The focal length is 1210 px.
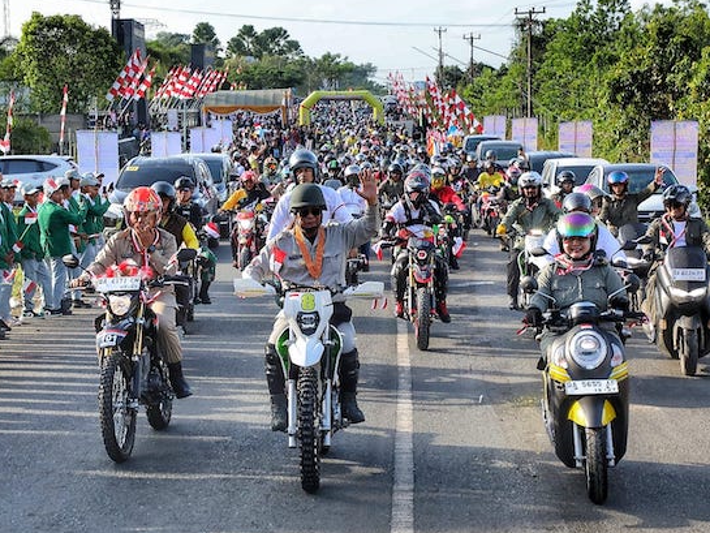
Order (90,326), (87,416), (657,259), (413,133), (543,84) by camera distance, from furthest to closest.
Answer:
(413,133) > (543,84) > (90,326) > (657,259) > (87,416)

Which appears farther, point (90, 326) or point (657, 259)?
point (90, 326)

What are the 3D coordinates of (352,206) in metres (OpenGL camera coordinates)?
(-0.03, 0.75, -15.00)

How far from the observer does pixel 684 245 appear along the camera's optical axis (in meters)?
11.4

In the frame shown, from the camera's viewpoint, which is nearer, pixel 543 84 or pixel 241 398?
pixel 241 398

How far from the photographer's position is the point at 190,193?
1483cm

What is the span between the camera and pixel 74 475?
306 inches

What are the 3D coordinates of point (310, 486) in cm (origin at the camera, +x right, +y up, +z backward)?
(-26, -131, -719)

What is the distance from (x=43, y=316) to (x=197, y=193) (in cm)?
553

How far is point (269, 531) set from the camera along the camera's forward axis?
6.55 metres

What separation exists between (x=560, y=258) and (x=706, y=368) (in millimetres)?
3817

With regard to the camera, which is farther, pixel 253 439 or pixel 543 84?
pixel 543 84

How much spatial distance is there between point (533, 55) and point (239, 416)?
57416mm

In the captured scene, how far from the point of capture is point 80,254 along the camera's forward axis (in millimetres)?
17008

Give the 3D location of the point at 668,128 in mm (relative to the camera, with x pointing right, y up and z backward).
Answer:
(6083, 2676, -23422)

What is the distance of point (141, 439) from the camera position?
8.72 meters

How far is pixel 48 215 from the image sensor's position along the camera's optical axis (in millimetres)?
15070

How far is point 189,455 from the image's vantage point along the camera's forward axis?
8.22 metres

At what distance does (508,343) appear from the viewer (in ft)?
41.7

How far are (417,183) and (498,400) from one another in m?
3.92

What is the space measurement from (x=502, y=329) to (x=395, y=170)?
6.10 m

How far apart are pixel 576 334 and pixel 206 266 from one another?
327 inches

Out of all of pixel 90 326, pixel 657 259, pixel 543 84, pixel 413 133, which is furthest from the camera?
pixel 413 133
